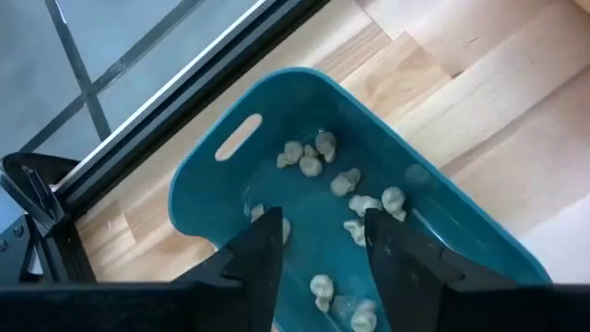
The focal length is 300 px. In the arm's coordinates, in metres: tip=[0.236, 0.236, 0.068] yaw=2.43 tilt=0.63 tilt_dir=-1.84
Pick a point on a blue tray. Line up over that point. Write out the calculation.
Blue tray: pixel (318, 226)
Spot straight below the gripper: (350, 225)
Error right in the image ≈ -0.018 m
Error up in the image ≈ 0.000 m
Image right, in the arm's axes = (cos(yaw), sin(yaw)) = (cos(2.43), sin(2.43)) = (-0.757, 0.653)
Image up, in the arm's axes = (-sin(yaw), cos(yaw)) = (-0.653, -0.757)
Move = error right × image right + error up × image up = -0.018 × (-0.757, 0.653) + 0.000 × (-0.653, -0.757) = (0.014, -0.012) m
New position = tip + move = (0.236, 0.236) + (0.014, -0.012) = (0.250, 0.224) m
Length of the move = √(0.014² + (-0.012)²) = 0.018 m
Already lined up (within 0.02 m)? 0.018 < 0.02, so yes
